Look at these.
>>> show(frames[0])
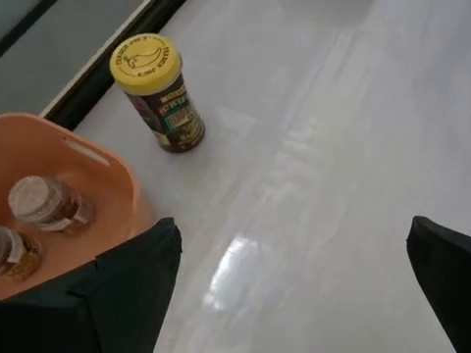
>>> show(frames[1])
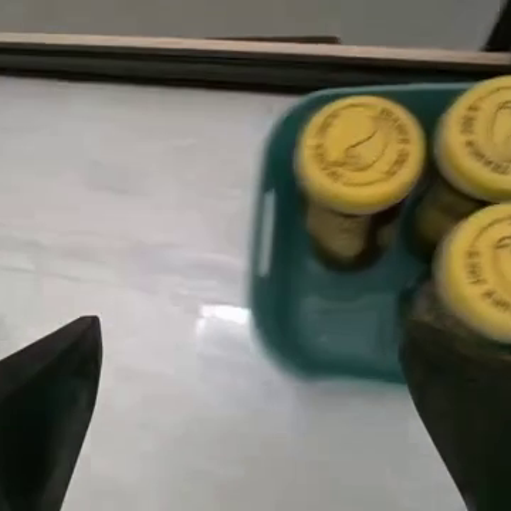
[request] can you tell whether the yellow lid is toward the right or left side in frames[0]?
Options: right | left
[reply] left
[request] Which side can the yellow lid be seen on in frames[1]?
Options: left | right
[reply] right
